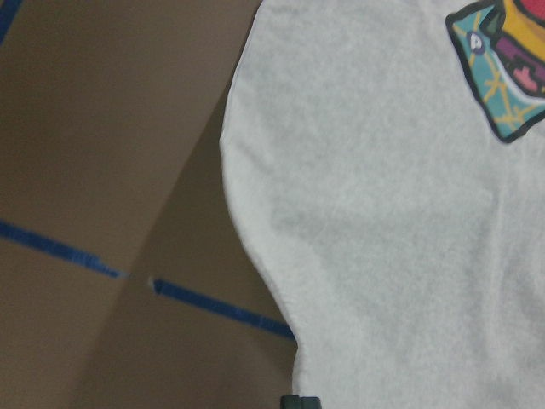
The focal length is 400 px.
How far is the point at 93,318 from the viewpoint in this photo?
0.963ft

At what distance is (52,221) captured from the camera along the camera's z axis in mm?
285

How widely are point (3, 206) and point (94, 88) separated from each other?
0.345ft

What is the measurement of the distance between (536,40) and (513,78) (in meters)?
0.052

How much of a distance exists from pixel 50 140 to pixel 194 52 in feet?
0.410

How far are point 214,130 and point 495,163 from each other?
274 mm

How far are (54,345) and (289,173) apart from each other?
0.217 m

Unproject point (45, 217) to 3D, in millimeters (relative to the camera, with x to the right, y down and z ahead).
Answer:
(-163, 8, 284)

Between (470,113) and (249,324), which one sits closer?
(249,324)

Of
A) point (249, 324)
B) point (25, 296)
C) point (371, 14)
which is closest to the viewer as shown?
point (25, 296)

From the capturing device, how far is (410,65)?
35.9cm

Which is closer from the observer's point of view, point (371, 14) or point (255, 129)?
point (255, 129)

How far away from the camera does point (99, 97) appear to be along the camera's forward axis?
292 mm

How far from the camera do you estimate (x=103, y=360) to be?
0.296 meters

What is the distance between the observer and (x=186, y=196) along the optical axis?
312mm

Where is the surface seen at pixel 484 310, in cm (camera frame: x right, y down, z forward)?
(20.3, 10.0, 38.1)

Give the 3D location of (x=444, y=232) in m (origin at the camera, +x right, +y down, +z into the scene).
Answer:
(0.159, 0.024, 0.368)

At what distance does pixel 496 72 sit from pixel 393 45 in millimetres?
118

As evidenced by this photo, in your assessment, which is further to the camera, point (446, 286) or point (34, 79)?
point (446, 286)

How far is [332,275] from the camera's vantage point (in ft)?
1.100

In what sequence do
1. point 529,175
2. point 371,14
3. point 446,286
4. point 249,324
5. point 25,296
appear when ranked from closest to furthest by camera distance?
point 25,296, point 249,324, point 371,14, point 446,286, point 529,175

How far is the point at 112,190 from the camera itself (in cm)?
29.7

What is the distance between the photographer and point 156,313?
30.7cm
